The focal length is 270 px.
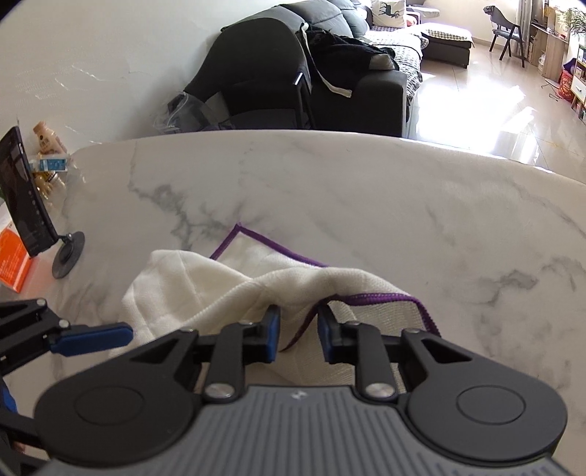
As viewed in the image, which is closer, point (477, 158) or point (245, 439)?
point (245, 439)

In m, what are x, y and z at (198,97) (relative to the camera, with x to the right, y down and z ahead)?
(-0.405, -0.576, 0.899)

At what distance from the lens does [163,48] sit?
2.424 feet

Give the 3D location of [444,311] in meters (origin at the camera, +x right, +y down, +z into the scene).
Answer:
(0.103, 0.048, 0.174)

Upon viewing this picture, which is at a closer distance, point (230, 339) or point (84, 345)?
point (230, 339)

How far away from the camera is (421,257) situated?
202mm

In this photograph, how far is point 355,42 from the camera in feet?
3.060

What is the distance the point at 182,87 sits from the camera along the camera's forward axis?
2.965 ft

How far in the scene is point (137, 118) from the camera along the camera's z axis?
2.528 ft

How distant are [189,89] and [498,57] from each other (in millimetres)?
4026

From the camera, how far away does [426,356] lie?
6.8 cm

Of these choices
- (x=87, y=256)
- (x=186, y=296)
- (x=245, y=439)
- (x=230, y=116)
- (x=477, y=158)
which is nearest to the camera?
(x=245, y=439)

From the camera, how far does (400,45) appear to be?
1564mm

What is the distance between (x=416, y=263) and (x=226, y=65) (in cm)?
102.4

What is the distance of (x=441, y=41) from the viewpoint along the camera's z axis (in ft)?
6.324

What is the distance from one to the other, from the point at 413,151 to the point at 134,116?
930 mm

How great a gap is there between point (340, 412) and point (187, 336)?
2.24 inches

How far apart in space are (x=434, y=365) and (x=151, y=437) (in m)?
0.069

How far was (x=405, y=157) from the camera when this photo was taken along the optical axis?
0.270 metres

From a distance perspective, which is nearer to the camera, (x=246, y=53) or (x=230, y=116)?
(x=246, y=53)

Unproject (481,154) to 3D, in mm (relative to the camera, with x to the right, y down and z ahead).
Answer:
(208, -105, 255)

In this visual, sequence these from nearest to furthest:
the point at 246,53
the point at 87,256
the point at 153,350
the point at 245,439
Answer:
the point at 245,439 < the point at 153,350 < the point at 87,256 < the point at 246,53

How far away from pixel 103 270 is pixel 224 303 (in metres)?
0.231
